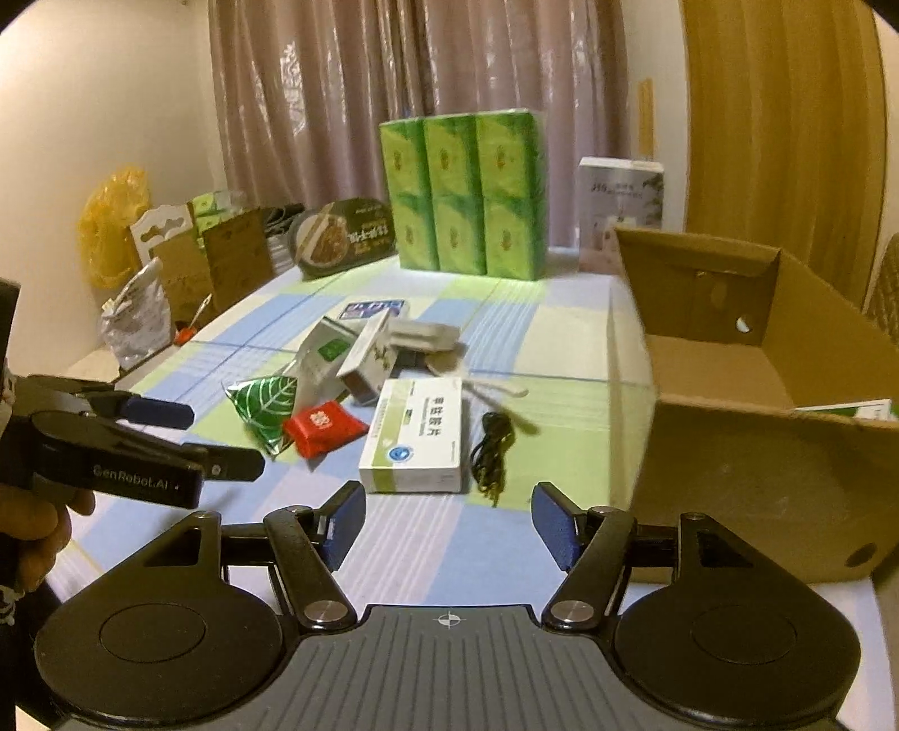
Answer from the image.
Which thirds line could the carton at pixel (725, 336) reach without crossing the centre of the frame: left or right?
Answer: Right.
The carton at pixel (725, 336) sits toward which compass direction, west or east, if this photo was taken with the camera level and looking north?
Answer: East.
